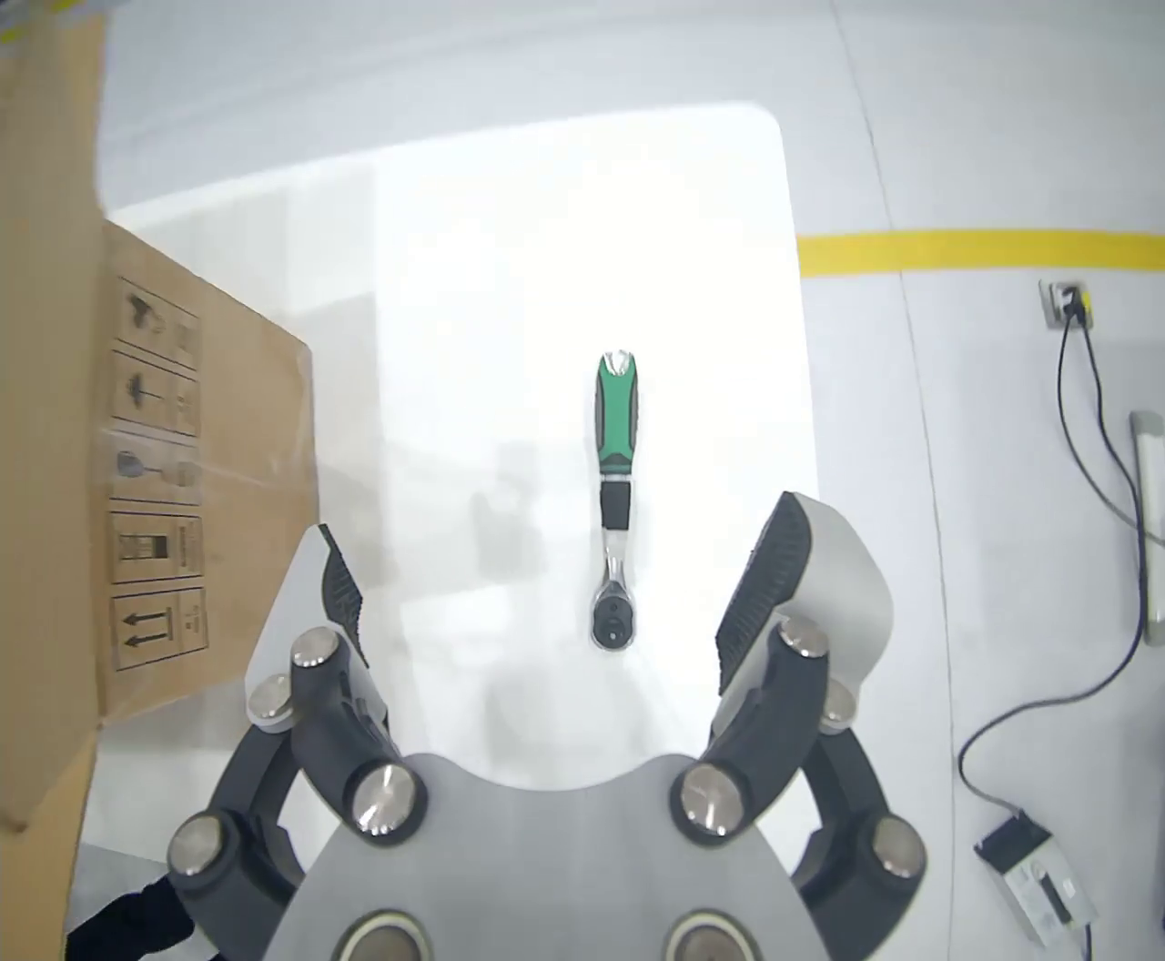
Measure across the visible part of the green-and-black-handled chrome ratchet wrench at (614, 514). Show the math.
Physical span ≈ 19.8 cm
Edges: (613, 650), (616, 351)
Span in the image = √((616 − 613)² + (650 − 351)²) = 299 px
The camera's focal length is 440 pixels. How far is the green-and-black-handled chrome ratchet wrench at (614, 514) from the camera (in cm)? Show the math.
Distance = focal length × physical span ÷ span in the image = 440 × 19.8 ÷ 299 = 29.1 cm
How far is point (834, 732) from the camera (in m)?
0.077
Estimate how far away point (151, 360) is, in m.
0.204
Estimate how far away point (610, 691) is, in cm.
30.0
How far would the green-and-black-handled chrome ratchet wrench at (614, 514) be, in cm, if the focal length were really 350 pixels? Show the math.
Distance = focal length × physical span ÷ span in the image = 350 × 19.8 ÷ 299 = 23.2 cm
